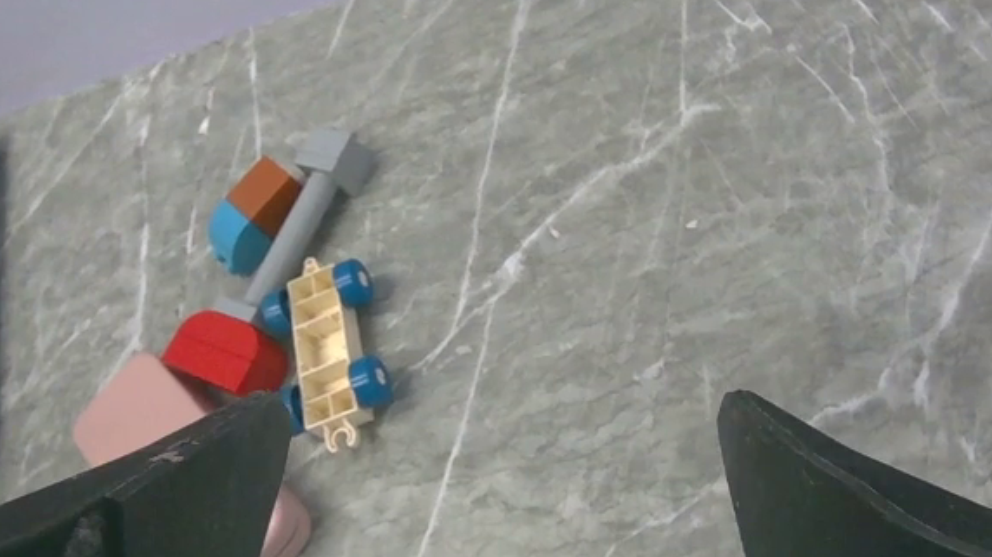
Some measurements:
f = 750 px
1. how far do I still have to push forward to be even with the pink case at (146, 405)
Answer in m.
0.155 m
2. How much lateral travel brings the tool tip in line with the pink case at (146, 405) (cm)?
left: 21.4 cm
